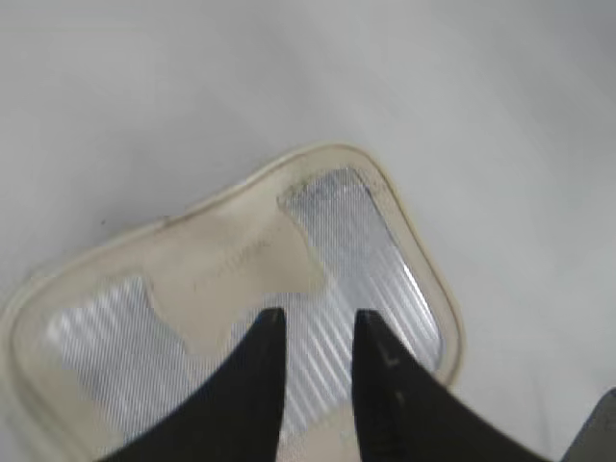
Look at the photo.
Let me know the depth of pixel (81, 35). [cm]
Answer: 36.1 cm
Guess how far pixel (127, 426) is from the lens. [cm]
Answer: 17.6 cm
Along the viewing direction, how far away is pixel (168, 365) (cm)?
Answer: 18.6 cm
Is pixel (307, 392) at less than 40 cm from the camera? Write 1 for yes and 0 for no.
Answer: 1
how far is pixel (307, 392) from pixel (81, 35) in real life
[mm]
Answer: 316 mm
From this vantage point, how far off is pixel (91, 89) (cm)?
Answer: 35.1 cm
